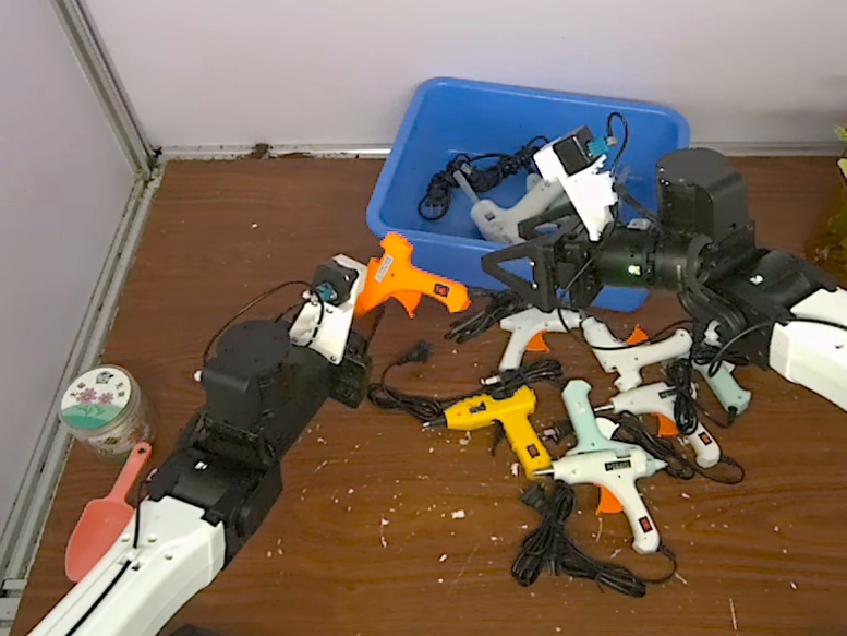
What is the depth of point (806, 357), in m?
0.55
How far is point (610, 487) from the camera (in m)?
0.87
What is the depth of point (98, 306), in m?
1.13
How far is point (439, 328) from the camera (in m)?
0.80
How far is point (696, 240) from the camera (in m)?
0.62
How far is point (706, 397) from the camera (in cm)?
96.3
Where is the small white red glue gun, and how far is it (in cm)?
(658, 402), 94.1 cm
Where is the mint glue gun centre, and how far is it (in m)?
(589, 435), 0.913 m
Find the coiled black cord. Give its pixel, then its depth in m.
(553, 500), 0.870 m
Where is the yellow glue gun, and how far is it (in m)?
(513, 408), 0.942 m
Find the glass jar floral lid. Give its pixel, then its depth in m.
(104, 406), 0.881 m
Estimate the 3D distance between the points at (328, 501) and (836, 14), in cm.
90.8
